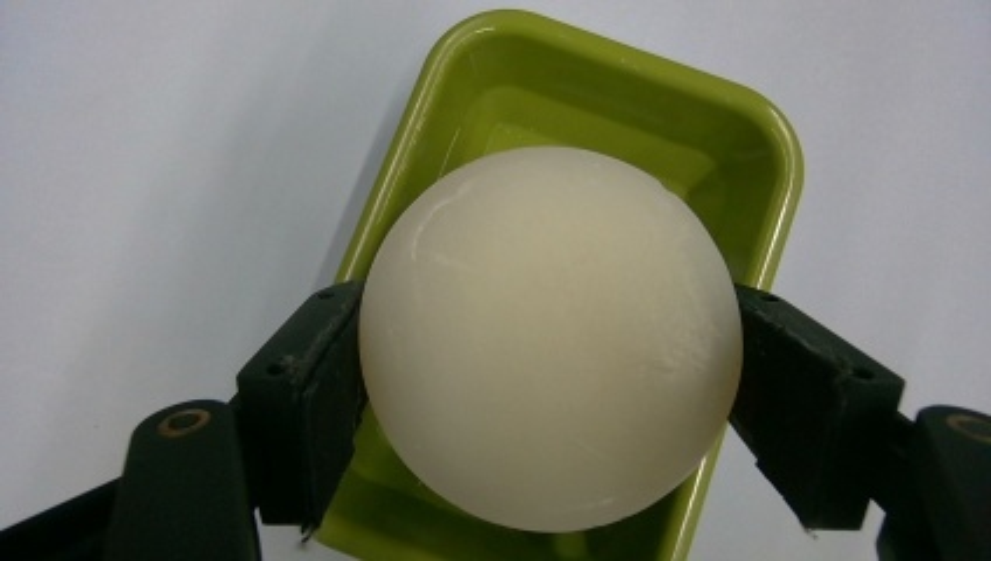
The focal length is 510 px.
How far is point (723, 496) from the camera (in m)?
0.139
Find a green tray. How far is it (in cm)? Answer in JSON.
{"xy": [527, 82], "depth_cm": 13.4}
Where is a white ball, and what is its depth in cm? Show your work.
Location: (552, 344)
Edges: (550, 148), (550, 529)
Size in pixels = 529 − 148 = 381 px
Physical size ≈ 5.9 cm
Depth = focal length × physical size / size in pixels = 510 × 5.9 / 381 = 7.9 cm
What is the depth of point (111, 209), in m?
0.149
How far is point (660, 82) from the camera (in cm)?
12.1
